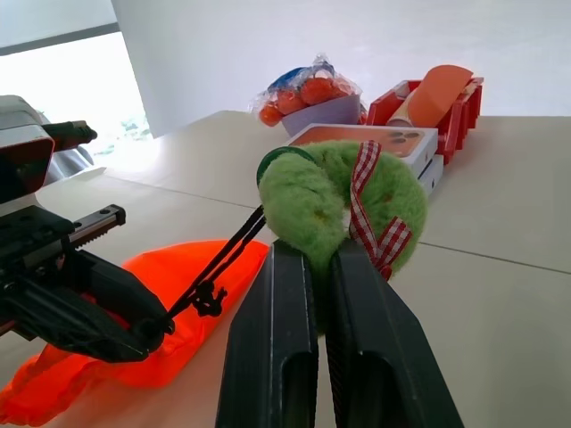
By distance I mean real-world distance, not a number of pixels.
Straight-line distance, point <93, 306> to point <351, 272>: 5.2 inches.
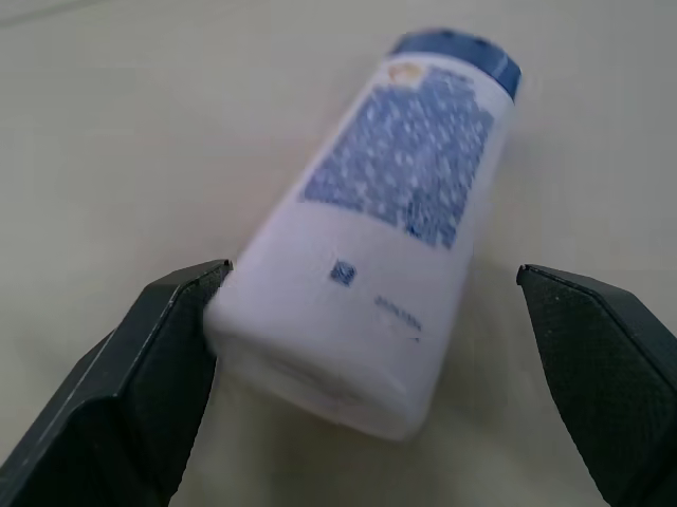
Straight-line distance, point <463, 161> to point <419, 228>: 1.1 inches.
